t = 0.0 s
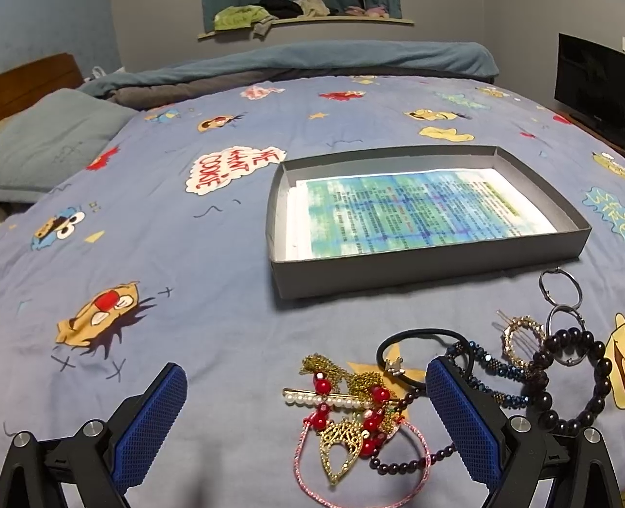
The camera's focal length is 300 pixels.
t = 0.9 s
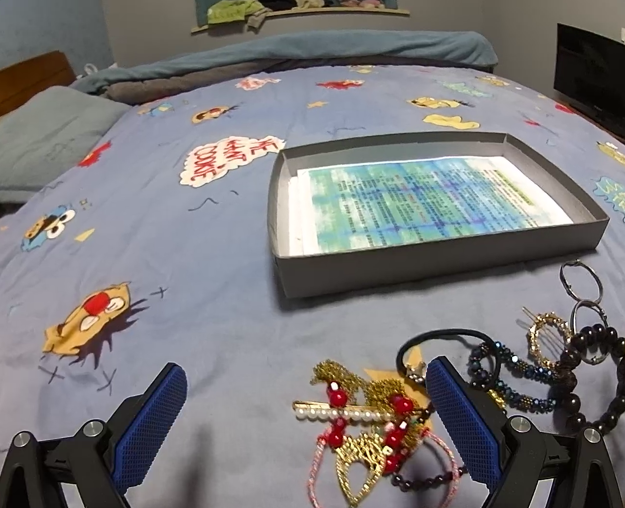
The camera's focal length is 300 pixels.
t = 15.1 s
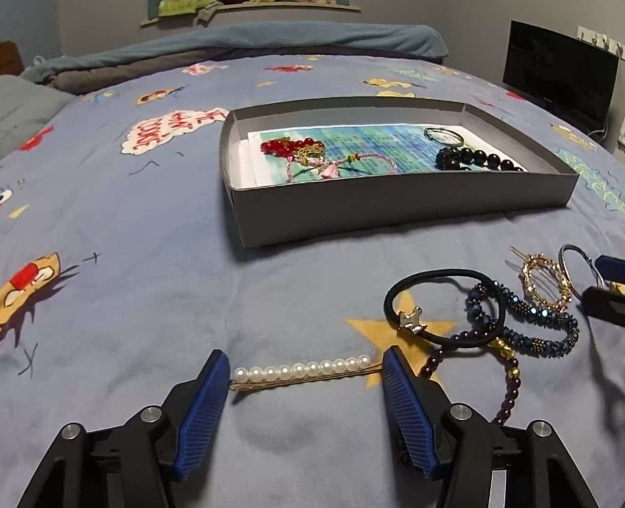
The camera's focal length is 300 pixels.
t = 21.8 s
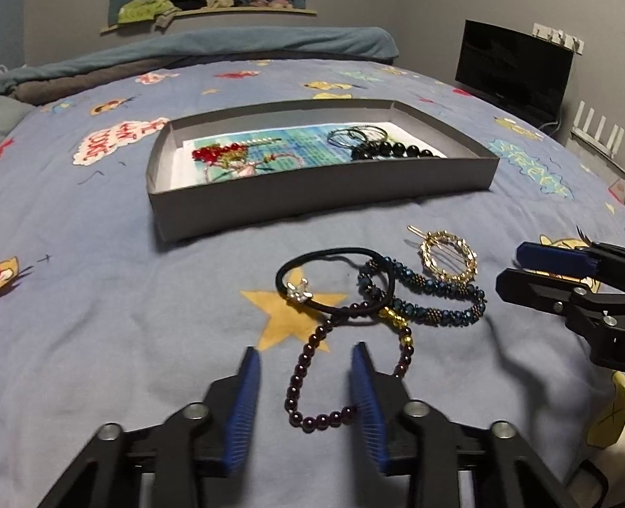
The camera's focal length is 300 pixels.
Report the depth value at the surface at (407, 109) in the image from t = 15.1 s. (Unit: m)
Looks like 0.312 m.

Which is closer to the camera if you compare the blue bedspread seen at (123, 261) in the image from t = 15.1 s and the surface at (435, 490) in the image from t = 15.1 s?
The surface at (435, 490) in the image from t = 15.1 s is closest.

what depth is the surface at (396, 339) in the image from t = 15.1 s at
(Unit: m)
Estimated at 0.122 m.

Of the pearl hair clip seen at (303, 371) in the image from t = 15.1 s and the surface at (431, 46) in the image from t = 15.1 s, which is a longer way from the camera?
The surface at (431, 46) in the image from t = 15.1 s is the more distant one.

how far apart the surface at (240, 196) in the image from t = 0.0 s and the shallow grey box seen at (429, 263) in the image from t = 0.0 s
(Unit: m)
Estimated: 0.238 m.

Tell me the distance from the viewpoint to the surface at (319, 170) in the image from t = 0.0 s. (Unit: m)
The depth is 0.349 m.

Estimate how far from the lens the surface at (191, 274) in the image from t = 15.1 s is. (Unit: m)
It's about 0.148 m away.

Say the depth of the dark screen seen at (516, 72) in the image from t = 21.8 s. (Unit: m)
1.061 m from the camera.

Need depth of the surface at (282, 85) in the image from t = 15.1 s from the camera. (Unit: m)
The camera is 0.498 m from the surface at (282, 85) in the image from t = 15.1 s.

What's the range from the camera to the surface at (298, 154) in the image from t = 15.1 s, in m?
Close to 0.247 m.

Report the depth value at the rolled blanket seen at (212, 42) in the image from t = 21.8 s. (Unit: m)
The camera is 0.897 m from the rolled blanket seen at (212, 42) in the image from t = 21.8 s.

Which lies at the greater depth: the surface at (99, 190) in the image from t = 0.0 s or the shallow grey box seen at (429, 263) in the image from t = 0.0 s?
The surface at (99, 190) in the image from t = 0.0 s, it's more distant.

